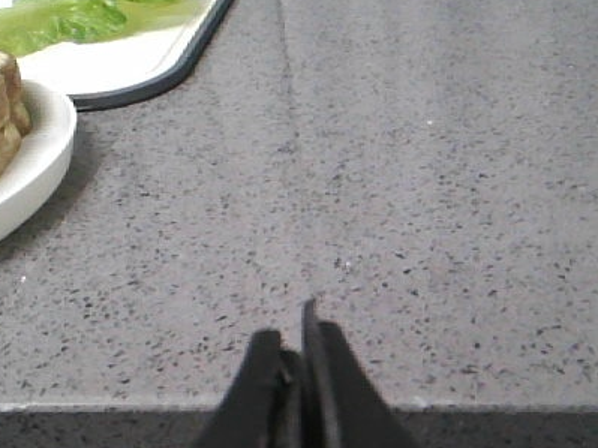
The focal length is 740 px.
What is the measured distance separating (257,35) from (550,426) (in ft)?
1.080

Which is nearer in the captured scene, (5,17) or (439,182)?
(439,182)

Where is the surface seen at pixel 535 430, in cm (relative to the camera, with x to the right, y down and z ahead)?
(6.1, 5.3, 19.7)

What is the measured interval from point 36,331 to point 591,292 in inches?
6.83

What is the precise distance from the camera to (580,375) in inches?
7.92

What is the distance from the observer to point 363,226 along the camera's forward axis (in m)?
0.269

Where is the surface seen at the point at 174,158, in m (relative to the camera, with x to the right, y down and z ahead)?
(-0.056, -0.030, 0.330)

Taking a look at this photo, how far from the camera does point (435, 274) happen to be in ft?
0.795

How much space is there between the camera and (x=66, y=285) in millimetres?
258

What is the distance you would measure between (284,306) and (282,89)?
0.176 m

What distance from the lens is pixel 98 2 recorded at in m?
0.462

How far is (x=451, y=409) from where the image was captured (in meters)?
0.197

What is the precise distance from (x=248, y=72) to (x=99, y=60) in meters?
0.093

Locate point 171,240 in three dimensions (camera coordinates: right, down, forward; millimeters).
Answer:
(-48, 6, 275)

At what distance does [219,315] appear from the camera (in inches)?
9.31

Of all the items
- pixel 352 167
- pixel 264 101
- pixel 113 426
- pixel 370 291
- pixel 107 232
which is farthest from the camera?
pixel 264 101

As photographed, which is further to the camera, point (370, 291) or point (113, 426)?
point (370, 291)

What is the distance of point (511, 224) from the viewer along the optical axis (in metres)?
0.261

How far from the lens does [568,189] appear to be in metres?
0.276

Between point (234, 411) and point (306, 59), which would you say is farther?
point (306, 59)

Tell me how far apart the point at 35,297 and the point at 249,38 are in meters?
0.254

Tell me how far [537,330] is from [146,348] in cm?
11.6

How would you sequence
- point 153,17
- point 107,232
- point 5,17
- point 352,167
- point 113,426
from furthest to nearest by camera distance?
point 153,17 → point 5,17 → point 352,167 → point 107,232 → point 113,426
